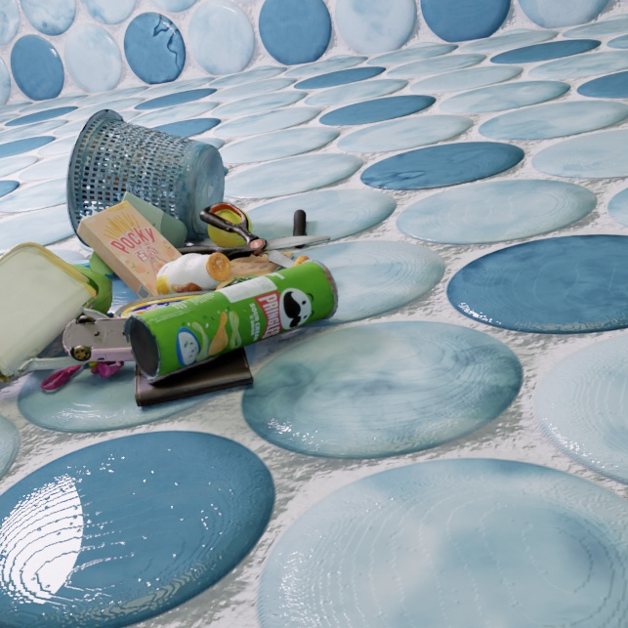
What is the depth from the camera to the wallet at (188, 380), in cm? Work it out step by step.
Edges: (135, 388), (249, 366)
True size across the line of sight ≈ 12.3 cm
Size in pixels = √((249 − 135)² + (388 − 366)²) = 116 px
Focal length ≈ 900 px
Depth = focal length × true size ÷ size in pixels = 900 × 12.3 ÷ 116 = 95.4 cm
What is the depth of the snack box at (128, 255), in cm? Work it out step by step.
Edges: (83, 218), (158, 293)
True size across the line of sight ≈ 13.9 cm
Size in pixels = √((158 − 83)² + (293 − 218)²) = 106 px
Depth = focal length × true size ÷ size in pixels = 900 × 13.9 ÷ 106 = 118.0 cm
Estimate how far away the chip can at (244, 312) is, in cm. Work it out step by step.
Edges: (132, 352), (336, 288)
True size across the line of sight ≈ 23.1 cm
Size in pixels = √((336 − 132)² + (352 − 288)²) = 214 px
Depth = focal length × true size ÷ size in pixels = 900 × 23.1 ÷ 214 = 97.1 cm
